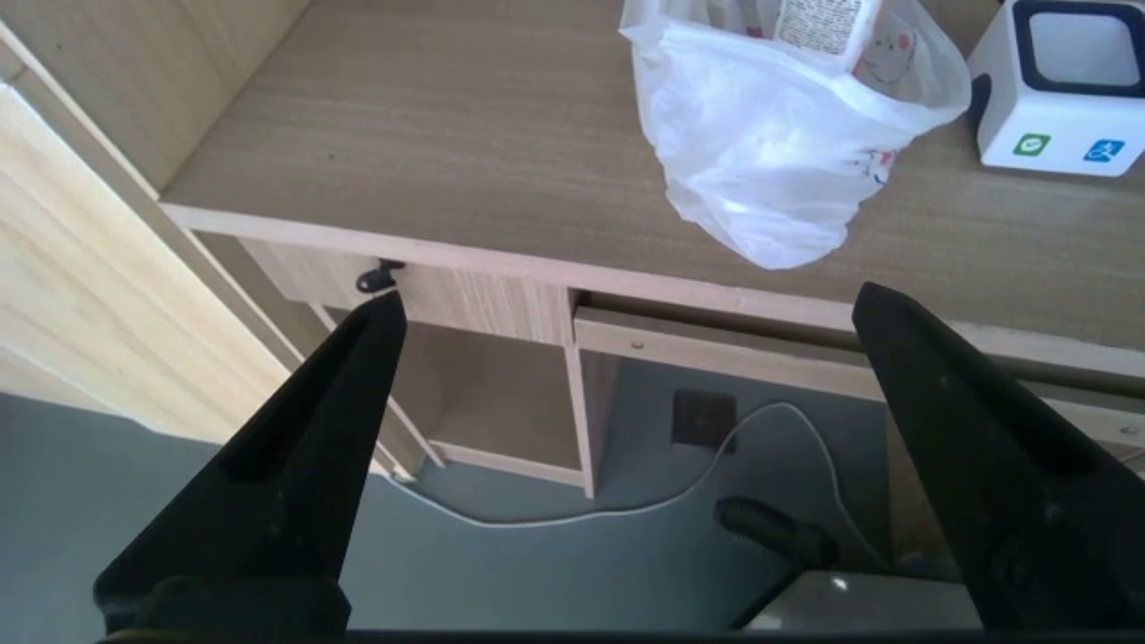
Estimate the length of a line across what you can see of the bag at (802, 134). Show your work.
Real span ≈ 16.7 cm
Endpoints: (644, 134), (922, 134)
Span in the image = 922 - 644 = 278 px
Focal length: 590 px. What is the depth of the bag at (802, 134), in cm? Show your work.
Distance = focal length · real span / span in the image = 590 · 16.7 / 278 = 35.4 cm
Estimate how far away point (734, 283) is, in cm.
39.2
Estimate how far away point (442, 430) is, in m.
0.97
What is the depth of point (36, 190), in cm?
44.5
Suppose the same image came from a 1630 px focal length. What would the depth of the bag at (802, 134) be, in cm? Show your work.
Distance = focal length · real span / span in the image = 1630 · 16.7 / 278 = 97.9 cm
